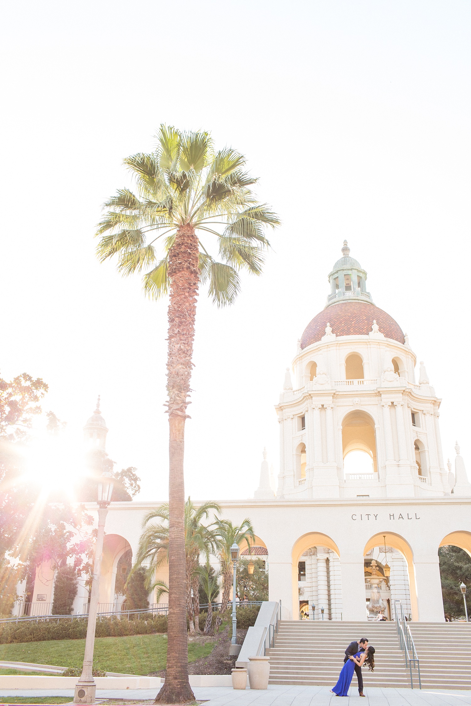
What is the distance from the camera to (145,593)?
32125 millimetres

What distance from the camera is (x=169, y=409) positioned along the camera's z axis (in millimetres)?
14391

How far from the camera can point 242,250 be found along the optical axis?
680 inches

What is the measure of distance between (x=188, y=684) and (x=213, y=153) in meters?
13.2

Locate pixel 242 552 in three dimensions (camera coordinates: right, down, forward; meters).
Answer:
(0.48, 14.07, 40.94)

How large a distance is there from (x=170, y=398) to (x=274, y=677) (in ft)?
33.1

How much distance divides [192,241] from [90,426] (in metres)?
43.3

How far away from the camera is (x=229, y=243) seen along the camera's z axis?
1716 centimetres

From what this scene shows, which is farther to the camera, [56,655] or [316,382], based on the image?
[316,382]

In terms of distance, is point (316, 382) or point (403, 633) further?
point (316, 382)

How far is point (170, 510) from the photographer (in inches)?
535

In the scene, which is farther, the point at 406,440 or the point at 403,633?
the point at 406,440

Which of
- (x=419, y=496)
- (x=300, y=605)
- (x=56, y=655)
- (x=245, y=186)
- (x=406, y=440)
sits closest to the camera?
(x=245, y=186)

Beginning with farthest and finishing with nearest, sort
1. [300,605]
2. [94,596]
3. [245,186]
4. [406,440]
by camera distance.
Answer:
[300,605], [406,440], [245,186], [94,596]

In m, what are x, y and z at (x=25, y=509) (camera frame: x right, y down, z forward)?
(-6.75, 5.02, 18.69)

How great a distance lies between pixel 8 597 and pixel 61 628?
3.74 metres

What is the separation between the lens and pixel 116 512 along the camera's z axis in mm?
30672

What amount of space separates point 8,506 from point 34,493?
913 millimetres

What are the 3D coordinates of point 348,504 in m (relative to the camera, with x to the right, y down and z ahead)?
(5.66, 7.58, 29.09)

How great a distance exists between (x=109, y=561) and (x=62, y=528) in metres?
14.7

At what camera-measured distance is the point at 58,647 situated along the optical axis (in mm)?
21641

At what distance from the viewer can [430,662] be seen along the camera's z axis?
61.6 feet

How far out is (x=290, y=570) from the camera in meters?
28.5
